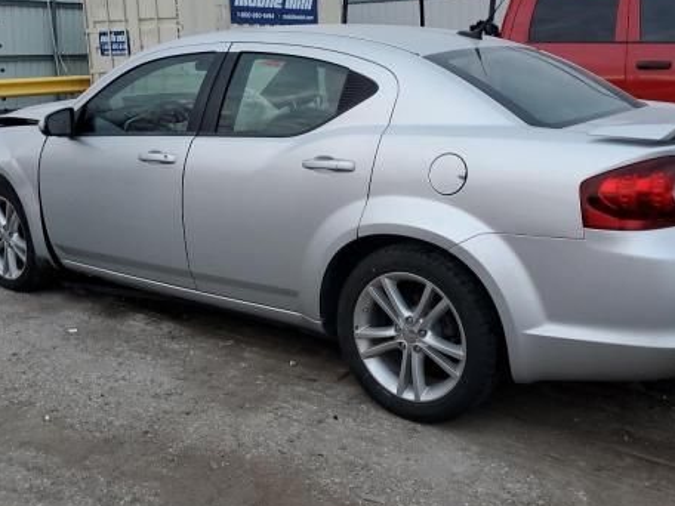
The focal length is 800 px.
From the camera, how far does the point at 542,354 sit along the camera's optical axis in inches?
112

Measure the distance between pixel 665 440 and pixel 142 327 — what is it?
8.82 ft

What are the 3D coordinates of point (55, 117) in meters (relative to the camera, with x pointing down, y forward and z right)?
(-0.73, 4.32, -1.51)

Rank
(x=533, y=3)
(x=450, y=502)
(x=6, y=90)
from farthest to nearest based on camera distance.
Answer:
(x=6, y=90), (x=533, y=3), (x=450, y=502)

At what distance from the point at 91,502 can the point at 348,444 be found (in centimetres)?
94

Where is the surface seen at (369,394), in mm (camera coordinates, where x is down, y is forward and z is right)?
(592, 3388, 135)

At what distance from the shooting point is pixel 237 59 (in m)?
3.76

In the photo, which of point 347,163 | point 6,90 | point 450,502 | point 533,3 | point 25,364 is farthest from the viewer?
point 6,90

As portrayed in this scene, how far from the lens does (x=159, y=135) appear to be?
397 cm

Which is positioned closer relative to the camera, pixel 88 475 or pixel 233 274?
pixel 88 475

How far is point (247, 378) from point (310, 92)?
1.33 metres

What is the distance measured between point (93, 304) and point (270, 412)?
1.86 m

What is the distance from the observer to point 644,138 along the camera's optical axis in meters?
2.63

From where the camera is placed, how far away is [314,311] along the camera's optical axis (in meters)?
3.48

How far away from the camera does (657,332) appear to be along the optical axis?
104 inches

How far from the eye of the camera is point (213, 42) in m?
3.91

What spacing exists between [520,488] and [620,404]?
2.71 feet

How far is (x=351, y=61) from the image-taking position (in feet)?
11.2

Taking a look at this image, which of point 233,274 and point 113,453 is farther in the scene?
point 233,274

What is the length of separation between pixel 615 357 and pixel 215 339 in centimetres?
217

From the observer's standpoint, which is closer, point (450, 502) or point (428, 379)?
point (450, 502)

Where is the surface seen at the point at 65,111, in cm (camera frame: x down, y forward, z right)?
(-76, 434, -146)

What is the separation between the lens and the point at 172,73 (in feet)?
13.3
